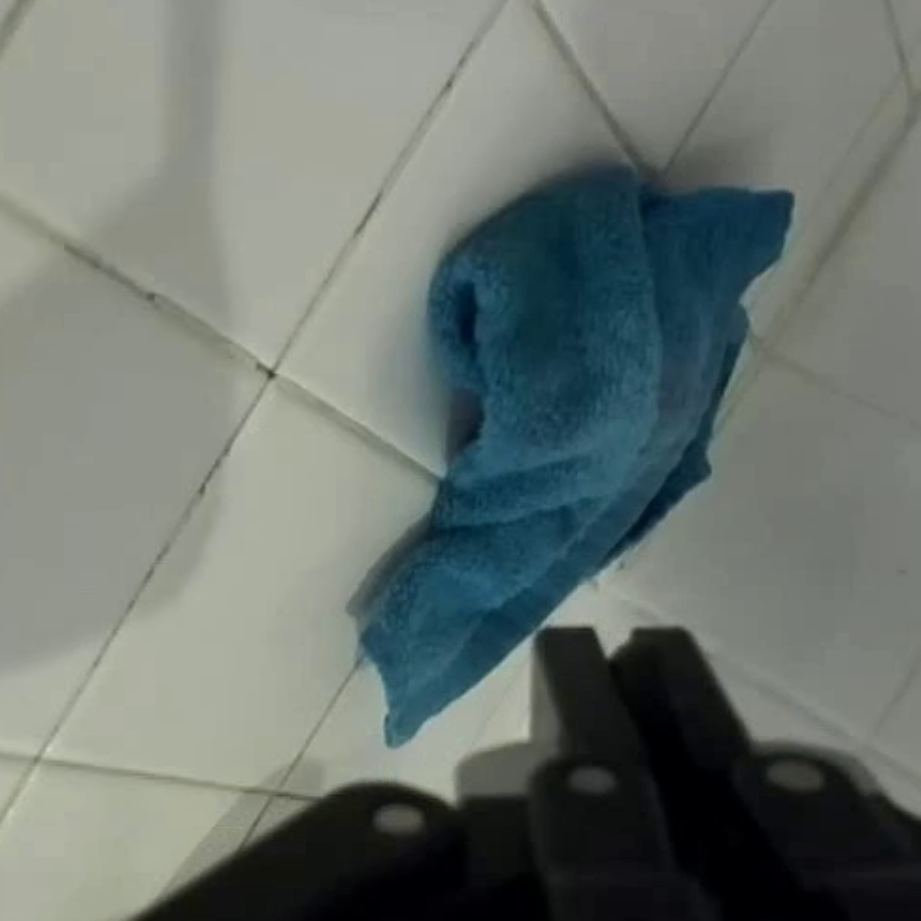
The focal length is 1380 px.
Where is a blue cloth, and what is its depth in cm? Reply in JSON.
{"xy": [572, 408], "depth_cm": 37.3}
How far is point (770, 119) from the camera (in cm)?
45.1
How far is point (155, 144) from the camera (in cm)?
27.8
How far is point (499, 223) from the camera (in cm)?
36.5
